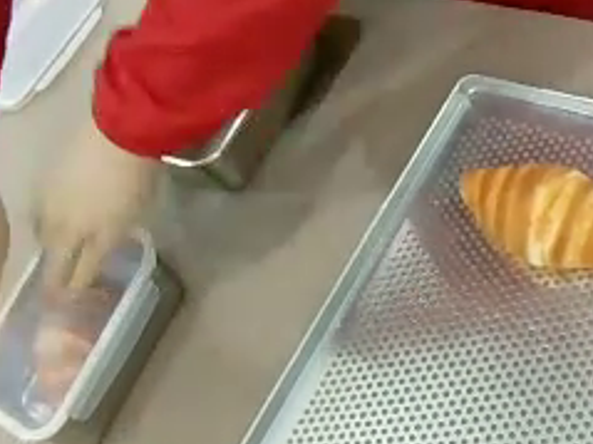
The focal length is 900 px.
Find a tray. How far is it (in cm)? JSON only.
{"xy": [472, 442], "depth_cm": 56.9}
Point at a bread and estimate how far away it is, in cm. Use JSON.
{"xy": [544, 214], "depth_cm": 58.8}
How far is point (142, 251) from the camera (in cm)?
74.8
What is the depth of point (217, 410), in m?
0.654
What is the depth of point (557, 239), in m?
0.585
